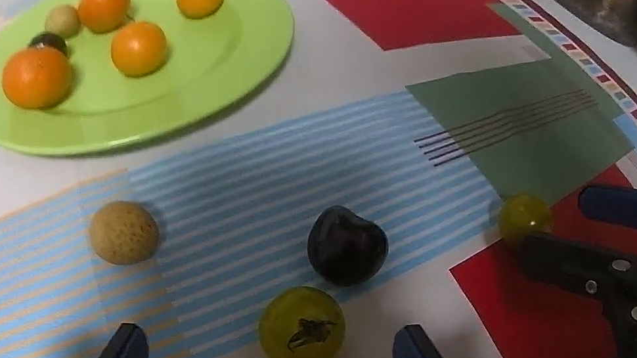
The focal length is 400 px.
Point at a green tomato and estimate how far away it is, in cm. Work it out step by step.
Location: (303, 322)
Endpoints: (273, 300), (331, 357)
Span in pixels = √((331 - 273)² + (357 - 300)²) = 81 px
True span ≈ 2.7 cm
Distance = focal length × true span / span in pixels = 400 × 2.7 / 81 = 13.3 cm
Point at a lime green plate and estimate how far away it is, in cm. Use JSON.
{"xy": [222, 56], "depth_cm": 22.3}
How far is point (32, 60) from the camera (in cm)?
17.7
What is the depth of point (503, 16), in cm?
30.5
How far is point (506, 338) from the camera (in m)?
0.145
